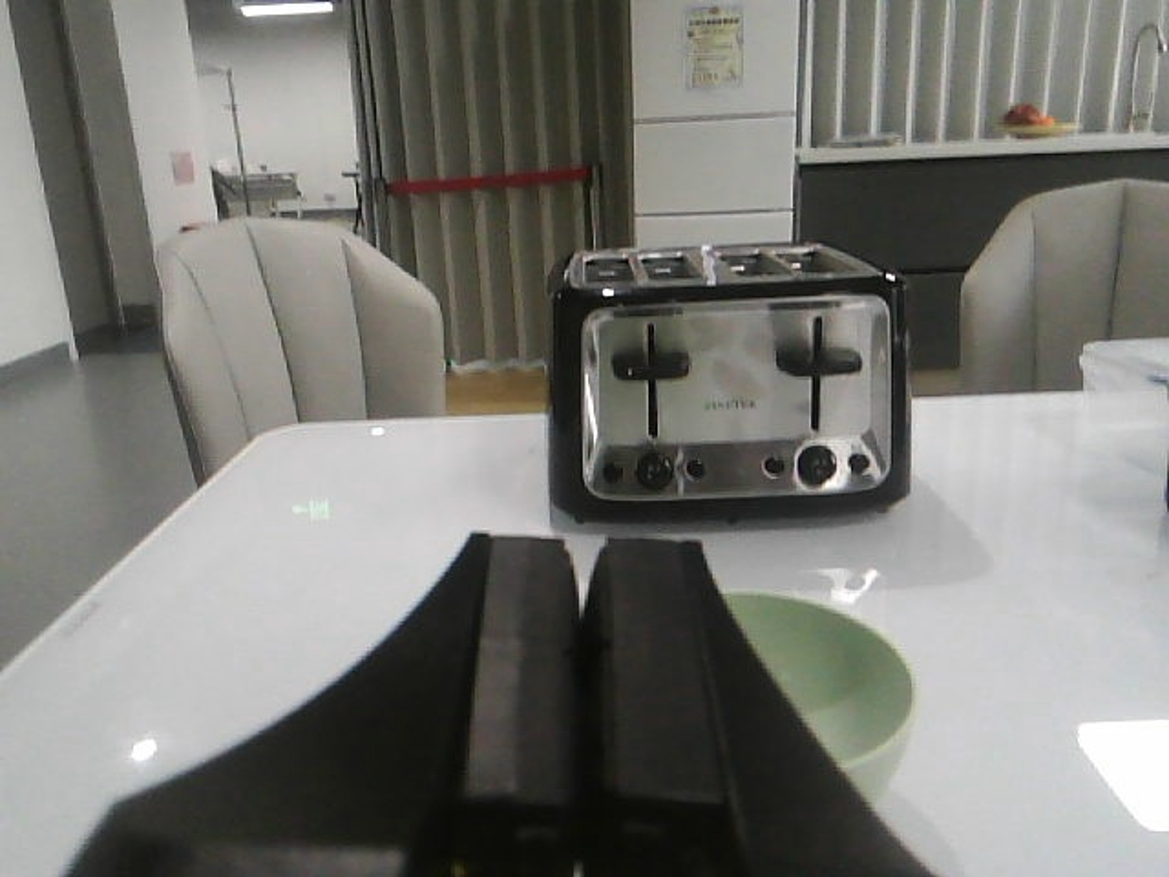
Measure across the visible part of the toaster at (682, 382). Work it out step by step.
Real size ≈ 24.9 cm
Edge pixels: (550, 385), (906, 377)
Size in the image = √((906 - 550)² + (385 - 377)²) = 356 px
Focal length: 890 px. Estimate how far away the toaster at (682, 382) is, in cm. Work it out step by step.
Depth = focal length · real size / size in the image = 890 · 24.9 / 356 = 62.2 cm
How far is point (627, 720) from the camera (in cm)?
8.1
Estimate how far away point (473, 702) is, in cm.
8.4
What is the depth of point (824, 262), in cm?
72.0
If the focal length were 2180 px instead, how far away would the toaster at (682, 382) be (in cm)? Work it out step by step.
Depth = focal length · real size / size in the image = 2180 · 24.9 / 356 = 152.5 cm
